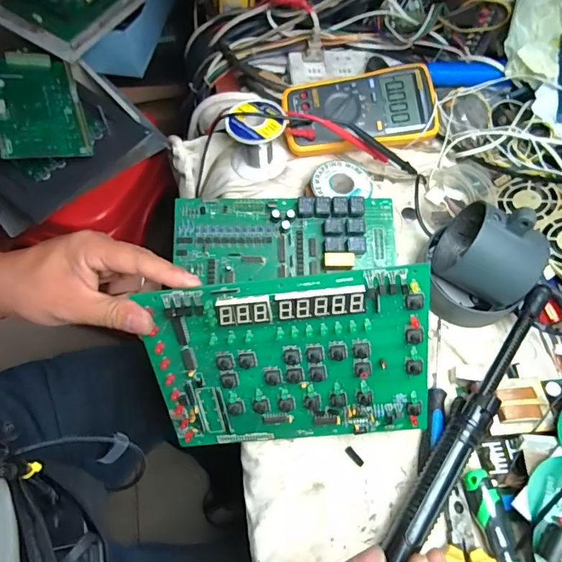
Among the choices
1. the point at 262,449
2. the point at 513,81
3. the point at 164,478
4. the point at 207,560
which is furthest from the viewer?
the point at 164,478

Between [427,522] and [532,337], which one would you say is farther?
[532,337]

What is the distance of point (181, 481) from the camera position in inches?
36.70

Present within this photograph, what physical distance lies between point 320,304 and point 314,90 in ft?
1.033

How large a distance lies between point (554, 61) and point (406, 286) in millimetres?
411

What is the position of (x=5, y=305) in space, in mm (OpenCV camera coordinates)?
(-199, 17, 319)

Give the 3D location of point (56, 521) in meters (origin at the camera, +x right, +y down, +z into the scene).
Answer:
(-0.204, 0.219, 0.402)

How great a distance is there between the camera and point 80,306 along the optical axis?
316mm

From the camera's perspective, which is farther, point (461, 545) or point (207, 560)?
point (207, 560)

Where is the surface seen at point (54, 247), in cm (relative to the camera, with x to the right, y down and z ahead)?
(-16.1, -2.4, 31.4)

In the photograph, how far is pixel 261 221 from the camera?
18.05 inches

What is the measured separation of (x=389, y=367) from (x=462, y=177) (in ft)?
0.917

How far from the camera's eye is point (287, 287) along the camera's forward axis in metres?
0.320

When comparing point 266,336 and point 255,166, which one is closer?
point 266,336

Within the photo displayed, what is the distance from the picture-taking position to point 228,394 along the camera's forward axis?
36.9 cm

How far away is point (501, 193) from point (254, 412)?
1.195 ft

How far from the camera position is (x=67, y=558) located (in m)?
0.349

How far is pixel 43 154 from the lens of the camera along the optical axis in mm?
621

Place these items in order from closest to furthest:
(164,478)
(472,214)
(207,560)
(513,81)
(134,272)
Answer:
(134,272) → (472,214) → (207,560) → (513,81) → (164,478)

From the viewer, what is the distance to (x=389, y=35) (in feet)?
1.956

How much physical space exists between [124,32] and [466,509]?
2.735ft

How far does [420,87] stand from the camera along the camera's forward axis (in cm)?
51.6

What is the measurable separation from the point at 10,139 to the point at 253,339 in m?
0.508
